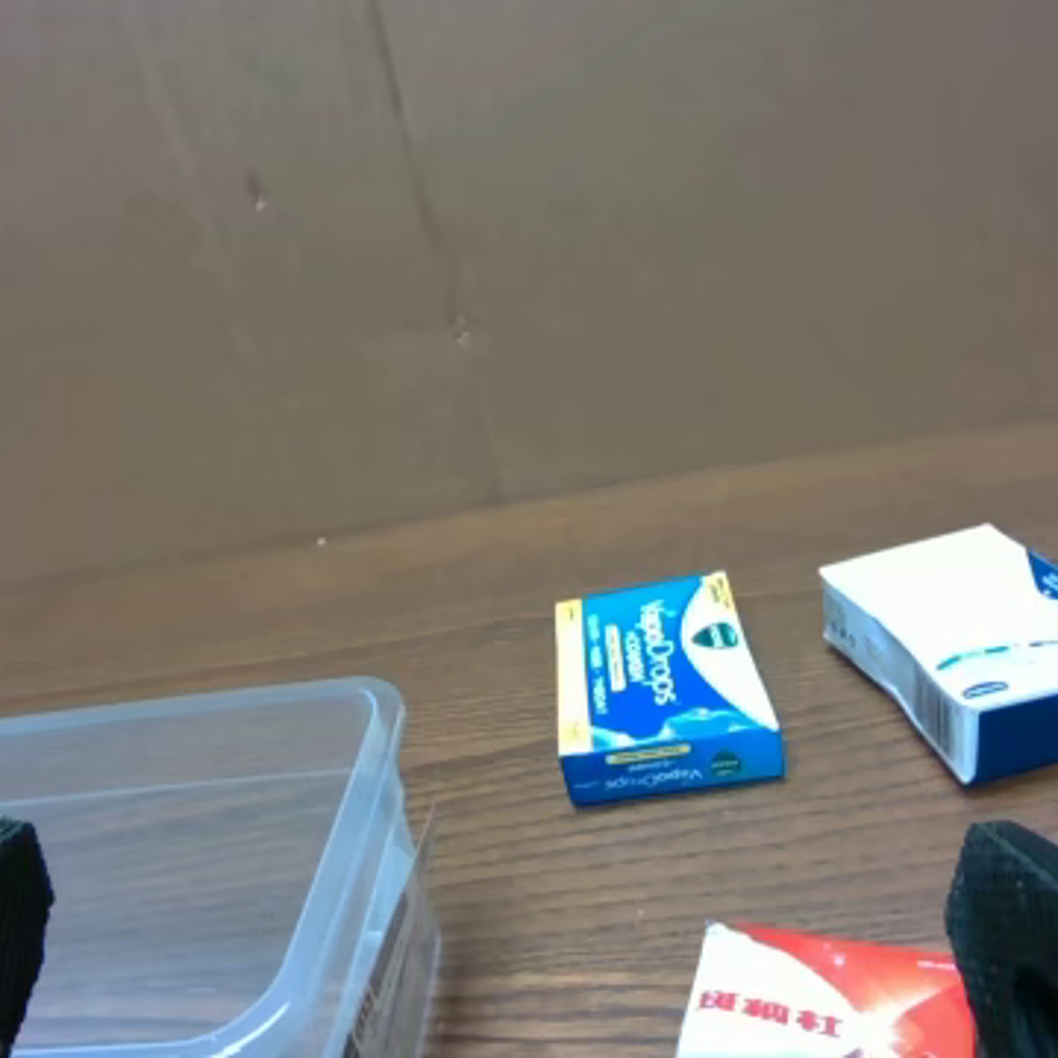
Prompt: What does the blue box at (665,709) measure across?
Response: Around 7.7 cm across.

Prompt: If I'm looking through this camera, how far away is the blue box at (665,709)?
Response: Maybe 36.5 cm.

